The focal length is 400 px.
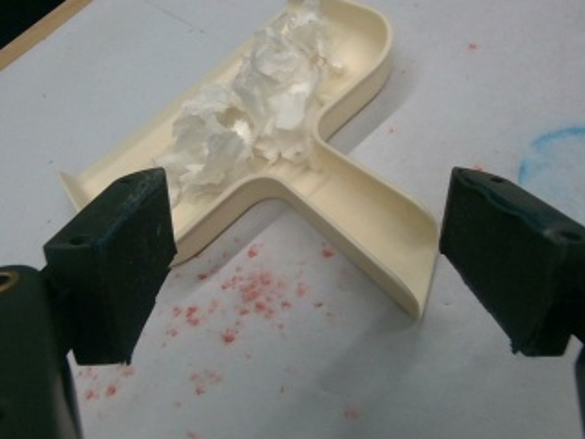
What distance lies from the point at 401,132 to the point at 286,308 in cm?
9.3

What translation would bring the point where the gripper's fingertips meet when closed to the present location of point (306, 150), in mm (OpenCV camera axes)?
(3, -26, 71)

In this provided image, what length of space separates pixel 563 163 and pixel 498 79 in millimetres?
51

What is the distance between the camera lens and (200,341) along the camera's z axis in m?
0.16

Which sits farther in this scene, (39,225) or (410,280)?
(39,225)

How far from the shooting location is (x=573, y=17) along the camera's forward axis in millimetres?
183

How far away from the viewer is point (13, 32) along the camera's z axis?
1.39m

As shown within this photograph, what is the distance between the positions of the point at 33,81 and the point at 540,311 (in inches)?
14.20

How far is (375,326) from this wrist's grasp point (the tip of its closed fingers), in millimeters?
60

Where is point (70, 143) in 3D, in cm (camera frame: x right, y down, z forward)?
(-14.1, -4.8, 24.9)

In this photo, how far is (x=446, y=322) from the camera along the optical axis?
0.443 ft

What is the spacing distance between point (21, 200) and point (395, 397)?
235 mm

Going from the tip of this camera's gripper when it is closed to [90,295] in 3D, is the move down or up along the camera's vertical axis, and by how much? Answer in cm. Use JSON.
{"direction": "down", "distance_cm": 1.9}

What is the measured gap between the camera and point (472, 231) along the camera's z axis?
96 mm

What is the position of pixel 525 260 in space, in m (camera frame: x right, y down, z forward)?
(0.047, 0.008, 0.080)

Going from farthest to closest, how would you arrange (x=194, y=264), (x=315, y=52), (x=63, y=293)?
(x=315, y=52) → (x=194, y=264) → (x=63, y=293)

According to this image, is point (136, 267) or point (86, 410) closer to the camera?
point (136, 267)

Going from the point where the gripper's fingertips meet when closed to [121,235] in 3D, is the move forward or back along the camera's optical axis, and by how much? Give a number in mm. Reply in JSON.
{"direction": "back", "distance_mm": 27}

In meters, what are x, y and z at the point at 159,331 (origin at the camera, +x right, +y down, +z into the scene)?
(-0.055, 0.047, 0.165)

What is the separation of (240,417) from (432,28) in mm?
203

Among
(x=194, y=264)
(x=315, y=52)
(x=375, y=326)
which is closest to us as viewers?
(x=375, y=326)

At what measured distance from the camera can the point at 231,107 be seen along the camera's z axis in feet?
0.65

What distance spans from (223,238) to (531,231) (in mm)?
127

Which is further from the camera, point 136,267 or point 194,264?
point 194,264

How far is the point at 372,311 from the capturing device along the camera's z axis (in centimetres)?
14.4

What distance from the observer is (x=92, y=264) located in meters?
0.07

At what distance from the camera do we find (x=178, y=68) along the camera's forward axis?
0.26 m
